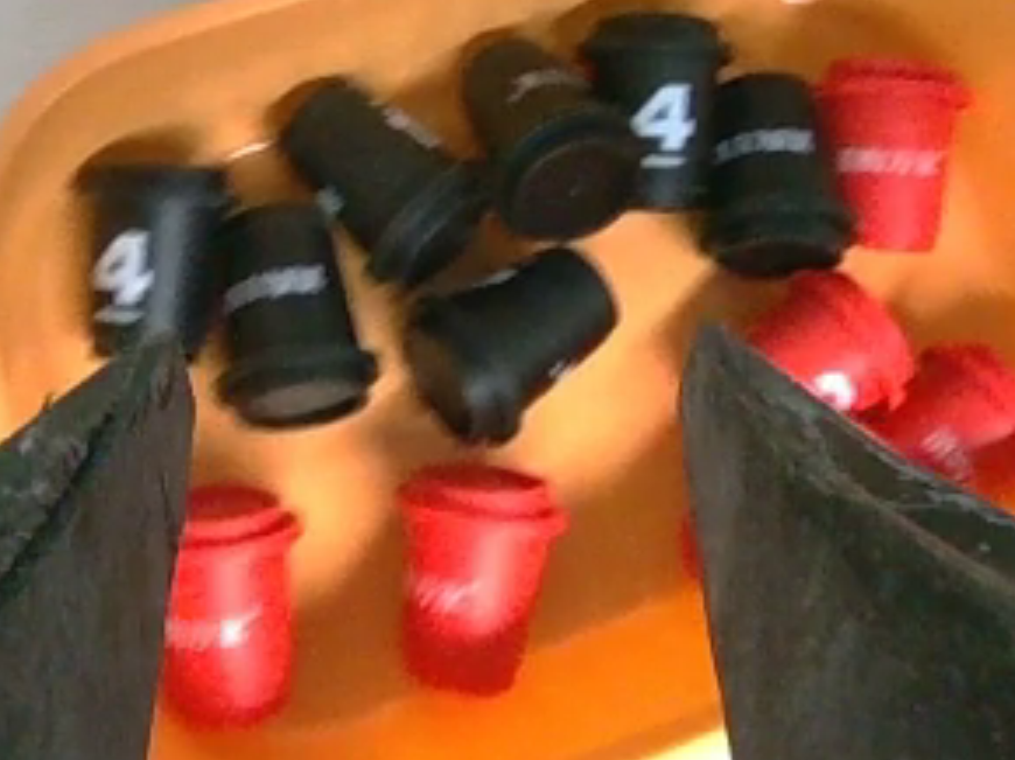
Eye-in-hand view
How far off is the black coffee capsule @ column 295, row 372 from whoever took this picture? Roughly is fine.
11 inches
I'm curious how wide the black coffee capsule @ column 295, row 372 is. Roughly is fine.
1 inch
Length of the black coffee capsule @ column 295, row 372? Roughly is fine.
2 inches
